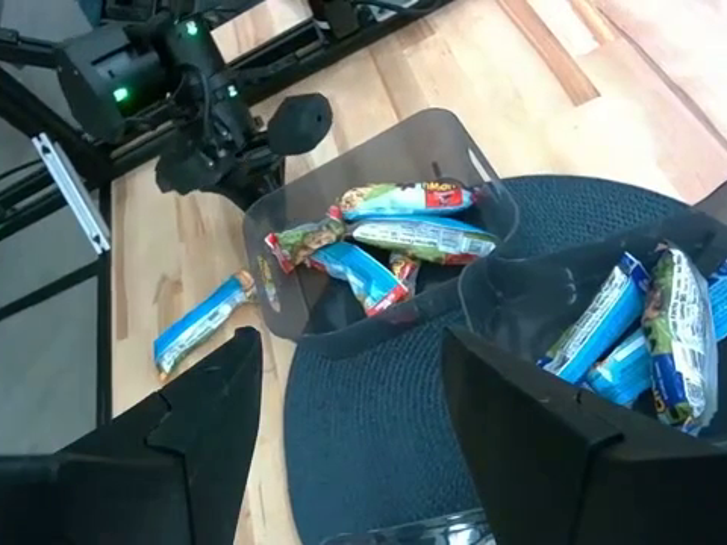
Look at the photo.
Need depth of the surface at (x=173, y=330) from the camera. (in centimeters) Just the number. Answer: 46.3
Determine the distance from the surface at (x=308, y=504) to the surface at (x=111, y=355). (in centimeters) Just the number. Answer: 27.6
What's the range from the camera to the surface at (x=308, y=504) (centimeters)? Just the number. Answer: 37.9
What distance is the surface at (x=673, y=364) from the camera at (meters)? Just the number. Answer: 0.305
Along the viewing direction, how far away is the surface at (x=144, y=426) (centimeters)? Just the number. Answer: 6.1
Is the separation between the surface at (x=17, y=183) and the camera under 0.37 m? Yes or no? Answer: No.
